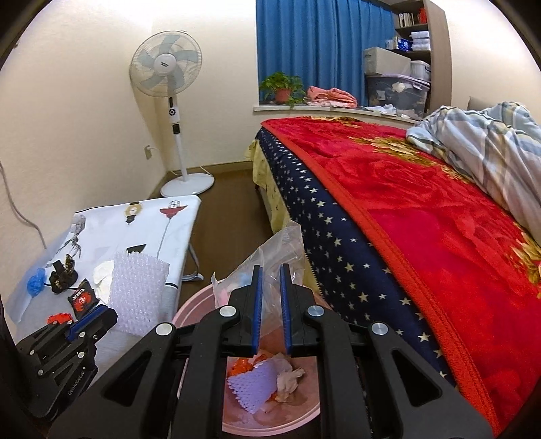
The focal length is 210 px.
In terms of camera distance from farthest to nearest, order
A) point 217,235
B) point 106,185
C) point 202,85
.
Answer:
point 202,85 > point 217,235 > point 106,185

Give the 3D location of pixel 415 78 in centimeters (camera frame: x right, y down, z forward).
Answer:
(153.9, -152.5, 138.5)

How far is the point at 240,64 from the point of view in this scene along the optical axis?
1142 millimetres

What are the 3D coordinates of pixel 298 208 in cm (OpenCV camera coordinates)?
(5.2, -2.4, 37.5)

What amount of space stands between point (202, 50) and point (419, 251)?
1613mm

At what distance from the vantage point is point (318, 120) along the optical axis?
88.3 cm

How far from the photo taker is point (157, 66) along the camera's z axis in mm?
774

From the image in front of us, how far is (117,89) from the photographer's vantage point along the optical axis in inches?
26.75

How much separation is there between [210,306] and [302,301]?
274 mm

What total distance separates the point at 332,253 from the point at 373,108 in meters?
1.968

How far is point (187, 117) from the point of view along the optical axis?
1283 mm

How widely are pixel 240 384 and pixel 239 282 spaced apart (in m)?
0.337

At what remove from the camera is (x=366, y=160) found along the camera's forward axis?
36.3 cm

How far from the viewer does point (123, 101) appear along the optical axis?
0.767 meters

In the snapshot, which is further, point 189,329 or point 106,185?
point 106,185

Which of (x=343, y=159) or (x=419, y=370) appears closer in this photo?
(x=419, y=370)

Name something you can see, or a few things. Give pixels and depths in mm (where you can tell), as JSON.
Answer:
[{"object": "clear plastic bag", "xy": [277, 250]}, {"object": "crumpled tissue", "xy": [287, 375], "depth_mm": 359}, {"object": "purple mesh sleeve", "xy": [252, 383]}]

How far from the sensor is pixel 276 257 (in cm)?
12.7
